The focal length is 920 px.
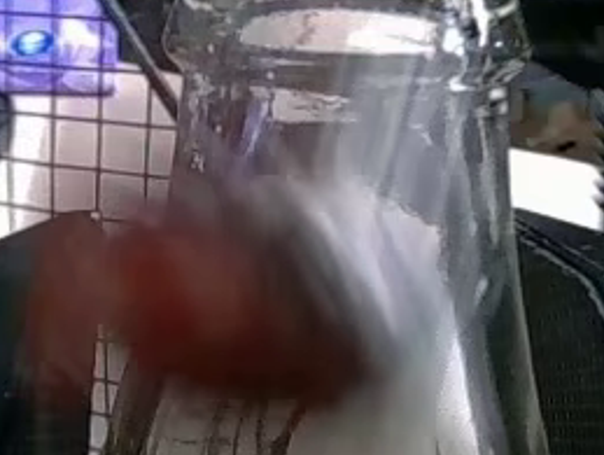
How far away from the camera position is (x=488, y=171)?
0.252 feet

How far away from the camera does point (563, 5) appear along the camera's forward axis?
13.9cm

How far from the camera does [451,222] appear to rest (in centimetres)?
7.5

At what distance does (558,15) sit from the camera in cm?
14.0

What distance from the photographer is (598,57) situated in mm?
142
